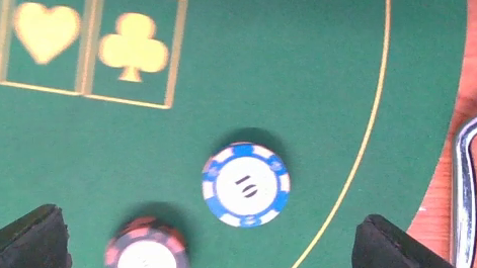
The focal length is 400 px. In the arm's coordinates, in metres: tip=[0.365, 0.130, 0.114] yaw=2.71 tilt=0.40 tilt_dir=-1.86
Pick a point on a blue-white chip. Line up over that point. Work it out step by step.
Blue-white chip: pixel (245, 178)
Going straight down, the gripper lands at: (225, 154)
Error right in the image: about 0.010 m
Error up in the image: about -0.012 m
Image right, in the arm's axes = (cos(yaw), sin(yaw)) = (cos(2.71), sin(2.71)) = (-0.908, 0.418)
Image up, in the arm's axes = (-sin(yaw), cos(yaw)) = (-0.418, -0.908)
Move = error right * image right + error up * image up = 0.010 * (-0.908, 0.418) + (-0.012) * (-0.418, -0.908) = (-0.004, 0.015) m
New position = tip + move = (0.365, 0.130) + (-0.004, 0.015) = (0.361, 0.145) m
Distance to move = sqrt((-0.004)^2 + 0.015^2) = 0.016 m
Lined up before moving (within 0.02 m)? 0.016 < 0.02, so yes
